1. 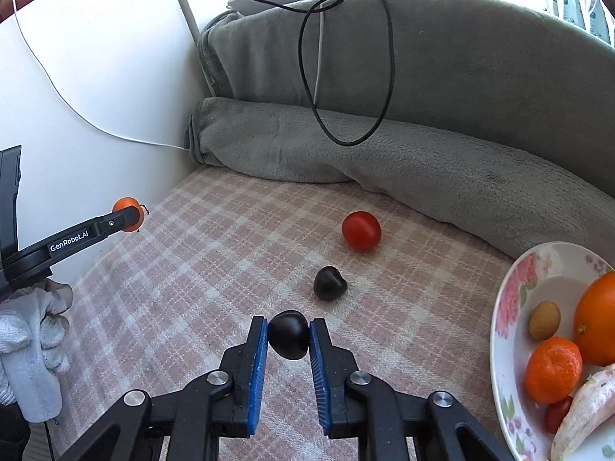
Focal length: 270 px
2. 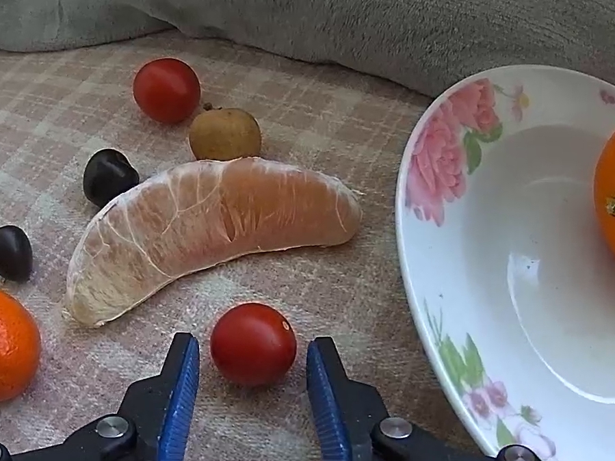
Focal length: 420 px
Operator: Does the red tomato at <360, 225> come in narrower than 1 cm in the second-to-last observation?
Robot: No.
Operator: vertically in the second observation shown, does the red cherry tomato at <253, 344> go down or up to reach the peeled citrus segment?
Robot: Up.
